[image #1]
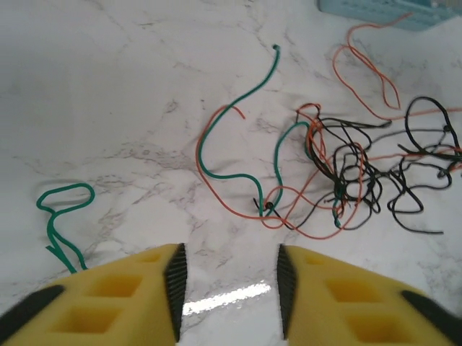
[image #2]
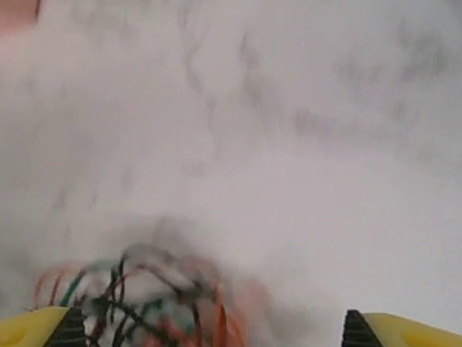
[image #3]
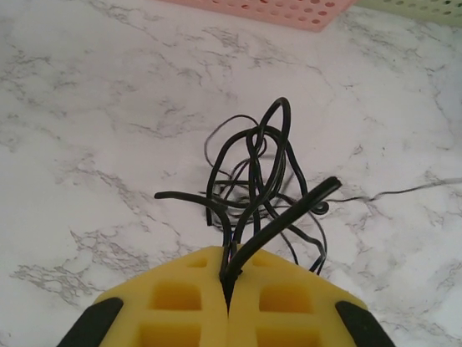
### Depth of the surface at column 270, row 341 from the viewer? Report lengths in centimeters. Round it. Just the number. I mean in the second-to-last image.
26

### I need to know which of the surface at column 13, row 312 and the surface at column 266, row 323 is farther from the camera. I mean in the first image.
surface at column 266, row 323

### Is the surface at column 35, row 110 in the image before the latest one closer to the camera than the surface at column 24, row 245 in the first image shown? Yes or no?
No.

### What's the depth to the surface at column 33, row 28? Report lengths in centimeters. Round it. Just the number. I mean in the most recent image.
30

